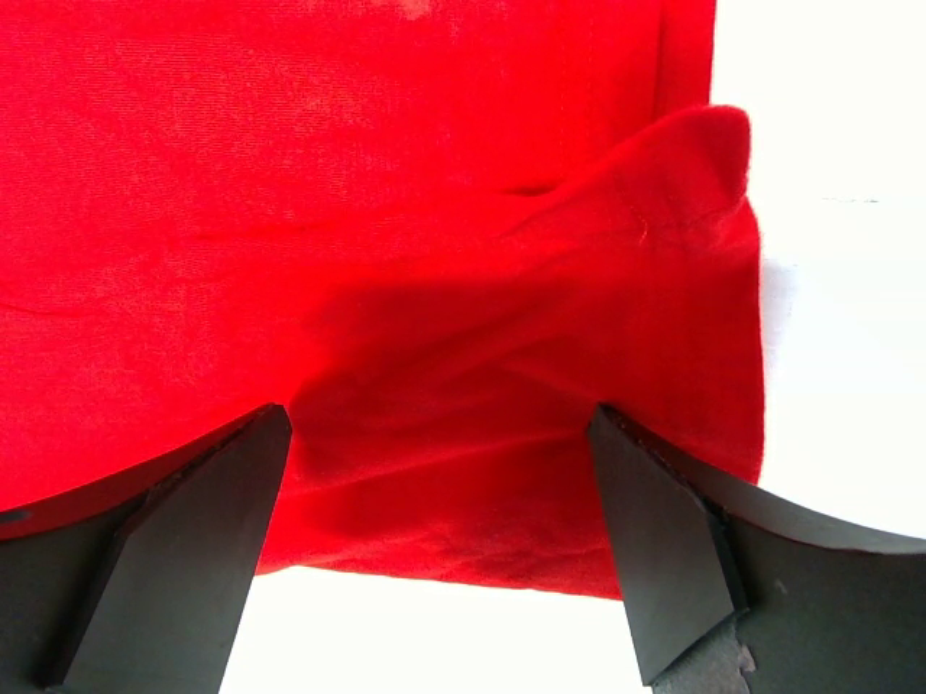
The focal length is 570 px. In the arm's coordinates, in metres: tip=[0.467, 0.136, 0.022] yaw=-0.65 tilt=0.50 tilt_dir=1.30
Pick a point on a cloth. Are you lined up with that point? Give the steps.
Cloth: at (428, 224)
Where the gripper would land: (439, 418)
Gap right in the picture ~ -0.003 m
Gap up in the picture ~ 0.050 m
Picture right, in the arm's axes = (cos(yaw), sin(yaw)) = (cos(-0.65), sin(-0.65)) = (0.796, -0.605)
Picture up, in the arm's axes = (-sin(yaw), cos(yaw)) = (0.605, 0.796)
Move = gap right * picture right + gap up * picture up = -0.003 * (0.796, -0.605) + 0.050 * (0.605, 0.796) = (0.028, 0.042) m
Target = tip + move = (0.467, 0.136) + (0.028, 0.042) = (0.495, 0.178) m
Length of the move = sqrt(0.028**2 + 0.042**2) = 0.050 m
Lined up (within 0.02 m)? 0.050 >= 0.02, so no
